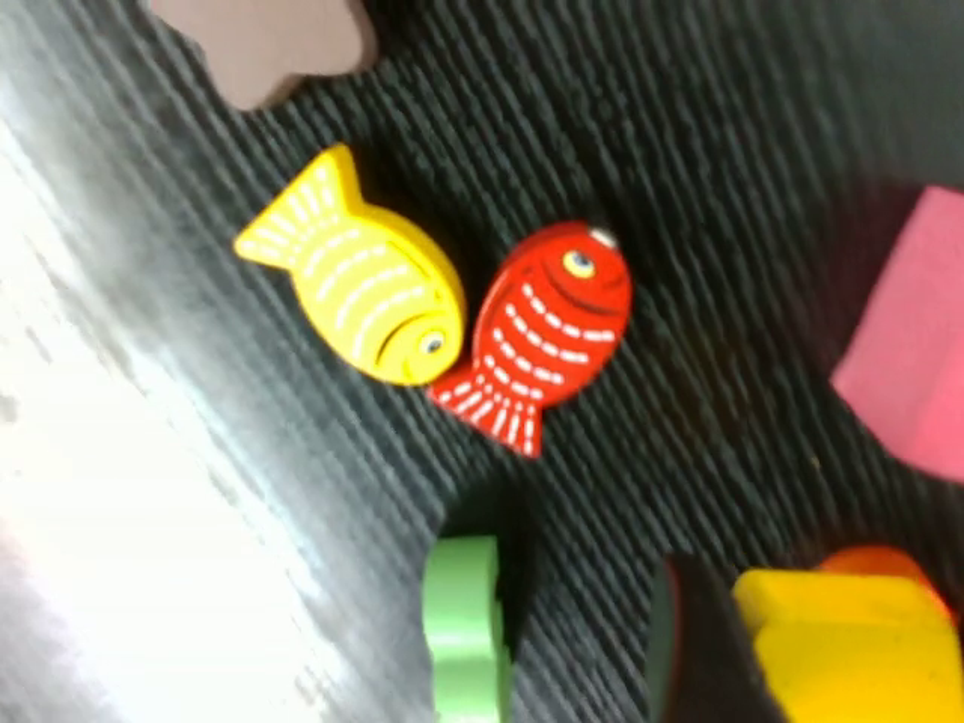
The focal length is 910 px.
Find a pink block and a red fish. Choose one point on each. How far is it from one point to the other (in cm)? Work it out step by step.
Pink block: at (913, 354), depth ≈ 14.4 cm
Red fish: at (547, 336), depth ≈ 15.6 cm
Gap in the image plane ≈ 5.6 cm
Depth gap = 15.6 − 14.4 = 1.2 cm
Total distance = √(gap in the image plane² + depth gap²) = √(5.6² + 1.2²) = 5.7 cm
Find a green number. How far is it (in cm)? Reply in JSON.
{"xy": [466, 625], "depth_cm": 17.0}
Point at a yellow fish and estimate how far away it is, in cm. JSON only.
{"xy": [360, 286], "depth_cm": 15.4}
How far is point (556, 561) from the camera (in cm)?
18.7
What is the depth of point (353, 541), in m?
0.19
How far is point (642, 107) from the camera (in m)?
0.15
